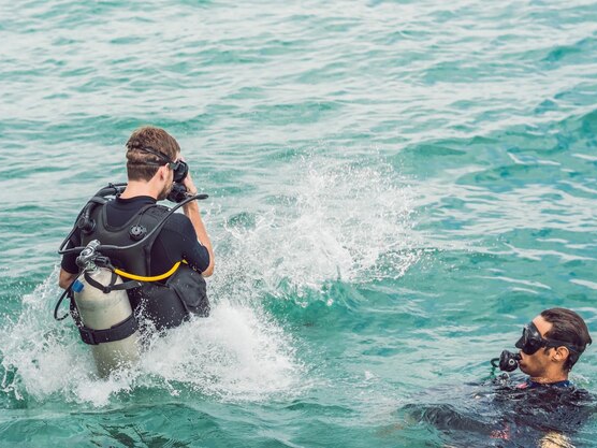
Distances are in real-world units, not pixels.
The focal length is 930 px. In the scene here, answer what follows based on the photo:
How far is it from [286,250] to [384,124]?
4741 millimetres

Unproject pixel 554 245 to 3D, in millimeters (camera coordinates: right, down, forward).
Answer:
(2642, 222, 9625)

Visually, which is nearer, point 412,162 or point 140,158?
point 140,158

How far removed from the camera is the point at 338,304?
8471 millimetres

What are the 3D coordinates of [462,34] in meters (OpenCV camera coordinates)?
(3.03, -3.49, 17.24)

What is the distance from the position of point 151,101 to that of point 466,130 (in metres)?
5.04

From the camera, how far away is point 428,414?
6142mm

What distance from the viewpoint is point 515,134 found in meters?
12.6

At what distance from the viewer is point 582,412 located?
5.97 metres

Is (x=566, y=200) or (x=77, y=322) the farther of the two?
(x=566, y=200)

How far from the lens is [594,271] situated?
9095mm

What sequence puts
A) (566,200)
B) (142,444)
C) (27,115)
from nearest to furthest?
(142,444), (566,200), (27,115)

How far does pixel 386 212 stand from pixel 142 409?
16.0 feet

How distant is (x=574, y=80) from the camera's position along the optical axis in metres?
14.4

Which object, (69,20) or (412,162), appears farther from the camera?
(69,20)

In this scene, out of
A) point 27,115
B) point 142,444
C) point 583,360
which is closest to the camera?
point 142,444

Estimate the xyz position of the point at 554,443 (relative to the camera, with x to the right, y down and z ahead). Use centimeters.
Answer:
(158, 135, 574)

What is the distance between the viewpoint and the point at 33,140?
43.5 feet

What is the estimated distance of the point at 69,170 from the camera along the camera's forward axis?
12.0 m

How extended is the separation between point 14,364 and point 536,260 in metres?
5.12

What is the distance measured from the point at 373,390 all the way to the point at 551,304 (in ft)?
8.21

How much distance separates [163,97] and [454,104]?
4592mm

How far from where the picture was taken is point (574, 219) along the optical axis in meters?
10.1
